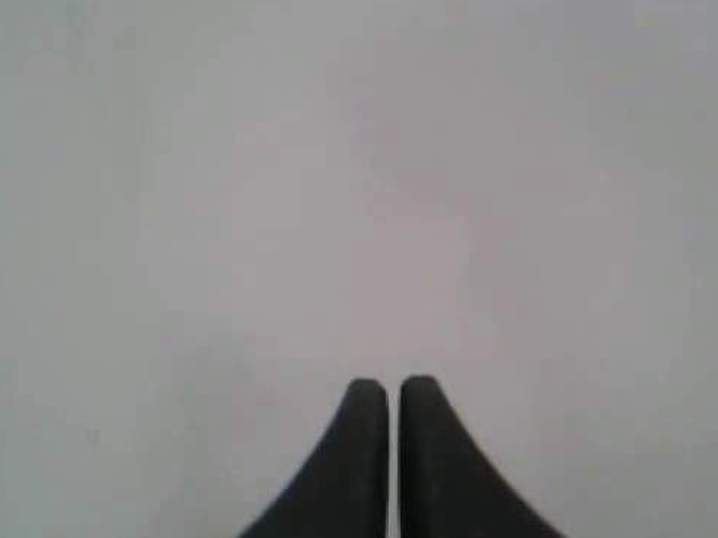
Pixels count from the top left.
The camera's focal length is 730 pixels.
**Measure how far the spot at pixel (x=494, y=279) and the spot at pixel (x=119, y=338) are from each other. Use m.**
The segment joining the spot at pixel (x=494, y=279) and the spot at pixel (x=119, y=338) has a length of 0.367 metres.

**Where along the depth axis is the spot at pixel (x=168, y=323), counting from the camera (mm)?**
The range from the camera to the spot at pixel (x=168, y=323) is 722 millimetres.

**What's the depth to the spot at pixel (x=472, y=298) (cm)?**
The spot at pixel (x=472, y=298) appears at a camera distance of 67.9 centimetres.

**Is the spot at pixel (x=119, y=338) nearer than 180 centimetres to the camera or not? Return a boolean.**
True

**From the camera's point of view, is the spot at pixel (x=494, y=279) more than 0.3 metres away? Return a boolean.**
True

